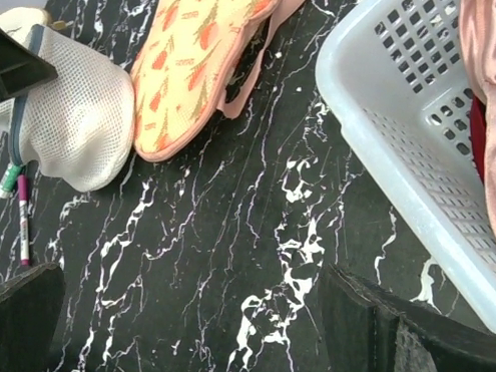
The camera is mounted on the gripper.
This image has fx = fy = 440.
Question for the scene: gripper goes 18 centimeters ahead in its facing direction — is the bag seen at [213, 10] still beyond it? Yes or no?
Yes.
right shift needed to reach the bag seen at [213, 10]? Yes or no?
Yes.
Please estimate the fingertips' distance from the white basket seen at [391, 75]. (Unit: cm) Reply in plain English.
I'd put it at 23.7 centimeters.
